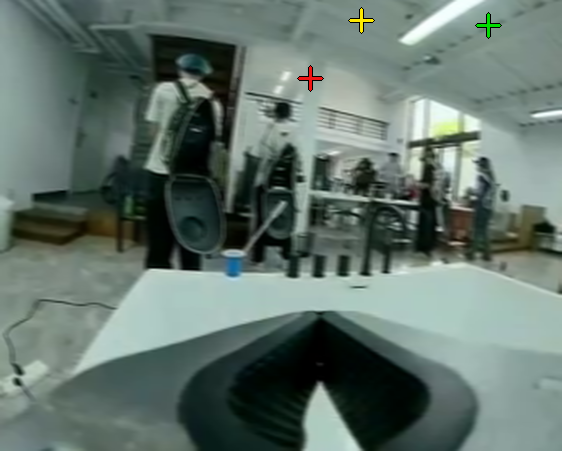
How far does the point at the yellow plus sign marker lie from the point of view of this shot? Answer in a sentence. Measured from the camera, the point at the yellow plus sign marker is 1.97 m away.
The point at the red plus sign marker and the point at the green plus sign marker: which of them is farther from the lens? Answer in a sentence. Of the pair the point at the red plus sign marker and the point at the green plus sign marker, the one farther out is the point at the red plus sign marker.
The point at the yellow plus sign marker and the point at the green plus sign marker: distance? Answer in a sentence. The distance of the point at the yellow plus sign marker from the point at the green plus sign marker is about 1.39 m.
